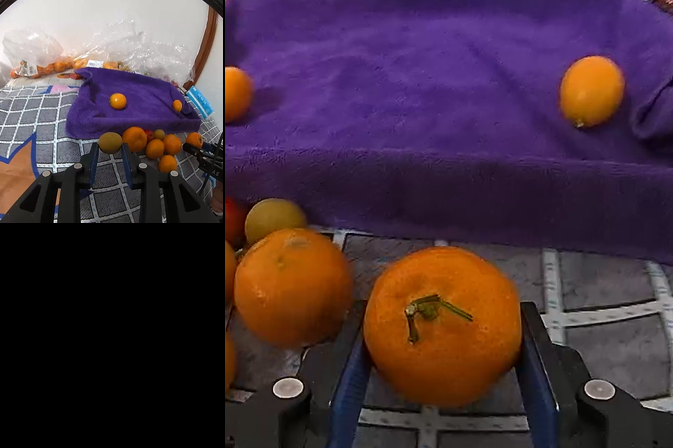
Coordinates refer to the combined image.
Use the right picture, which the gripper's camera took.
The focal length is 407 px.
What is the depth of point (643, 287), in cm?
13.8
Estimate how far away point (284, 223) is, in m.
0.15
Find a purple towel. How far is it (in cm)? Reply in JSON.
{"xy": [436, 58], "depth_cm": 24.1}
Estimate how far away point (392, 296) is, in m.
0.10
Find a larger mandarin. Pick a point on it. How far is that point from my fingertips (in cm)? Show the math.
Where the fingertips would meet: pixel (447, 321), depth ≈ 12.9 cm
Larger mandarin: pixel (443, 328), depth ≈ 9.1 cm
Ahead = object depth - fingertip depth = 9.1 - 12.9 = -3.8 cm
Right of the fingertips ≈ -0.1 cm
Down from the fingertips ≈ -0.9 cm
Straight-line distance = √(ahead² + right² + down²) = √((-3.8)² + (-0.1)² + (-0.9)²) = 3.9 cm
